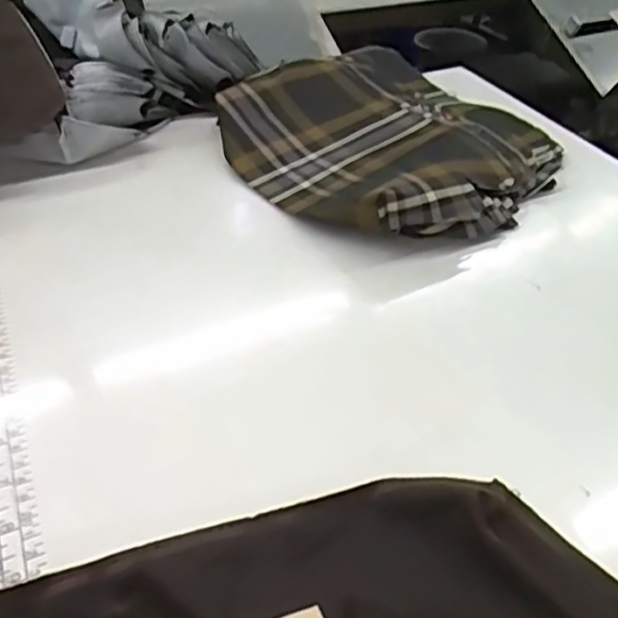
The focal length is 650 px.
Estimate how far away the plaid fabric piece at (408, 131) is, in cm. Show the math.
Edge pixels: (215, 98), (557, 170)
Physical size ~ 29.0 cm
Size in pixels = sqrt((557 - 215)**2 + (170 - 98)**2) = 349 px
Distance = focal length * physical size / size in pixels = 650 * 29.0 / 349 = 54.0 cm
